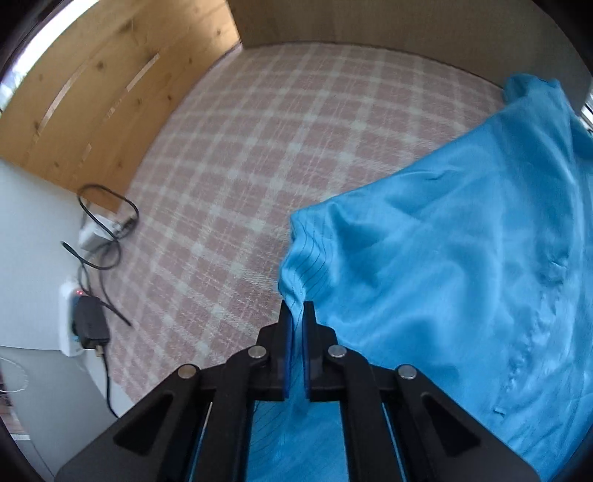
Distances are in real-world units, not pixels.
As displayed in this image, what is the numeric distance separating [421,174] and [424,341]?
13.6 cm

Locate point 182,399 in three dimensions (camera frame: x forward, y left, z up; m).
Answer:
(0.050, 0.033, -0.045)

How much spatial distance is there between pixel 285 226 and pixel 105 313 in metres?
0.30

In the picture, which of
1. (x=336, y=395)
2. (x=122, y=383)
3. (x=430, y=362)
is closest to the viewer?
(x=336, y=395)

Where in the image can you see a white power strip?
(68, 319)

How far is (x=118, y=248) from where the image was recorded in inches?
10.05

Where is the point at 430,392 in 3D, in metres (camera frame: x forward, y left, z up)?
(0.050, -0.041, -0.044)

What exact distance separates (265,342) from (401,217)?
0.14m

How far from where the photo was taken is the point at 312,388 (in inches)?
2.44

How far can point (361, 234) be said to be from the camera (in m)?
0.16

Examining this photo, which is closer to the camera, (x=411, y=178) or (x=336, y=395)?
(x=336, y=395)

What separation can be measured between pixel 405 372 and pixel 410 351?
99mm

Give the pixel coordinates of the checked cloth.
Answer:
(259,167)

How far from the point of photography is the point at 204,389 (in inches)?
2.40

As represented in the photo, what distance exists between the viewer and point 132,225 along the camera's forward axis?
25.6 cm

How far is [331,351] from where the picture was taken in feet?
0.24

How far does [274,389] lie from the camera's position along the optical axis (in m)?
0.06

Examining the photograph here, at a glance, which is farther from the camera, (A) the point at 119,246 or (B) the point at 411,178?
(A) the point at 119,246

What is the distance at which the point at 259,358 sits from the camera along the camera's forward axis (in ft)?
0.24
